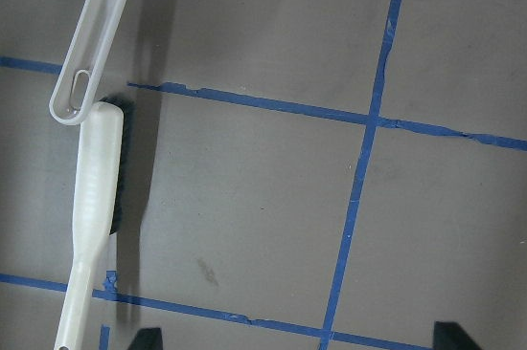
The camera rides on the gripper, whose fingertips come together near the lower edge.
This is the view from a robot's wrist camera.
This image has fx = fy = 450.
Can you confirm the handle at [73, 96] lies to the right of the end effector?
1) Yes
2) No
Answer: 2)
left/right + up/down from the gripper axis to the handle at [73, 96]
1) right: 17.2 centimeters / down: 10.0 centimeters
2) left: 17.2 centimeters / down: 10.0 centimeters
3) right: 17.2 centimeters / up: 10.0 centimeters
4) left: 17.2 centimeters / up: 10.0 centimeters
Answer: 4)
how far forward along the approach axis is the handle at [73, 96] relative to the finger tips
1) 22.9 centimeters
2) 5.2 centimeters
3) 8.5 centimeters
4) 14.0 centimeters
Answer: 1)
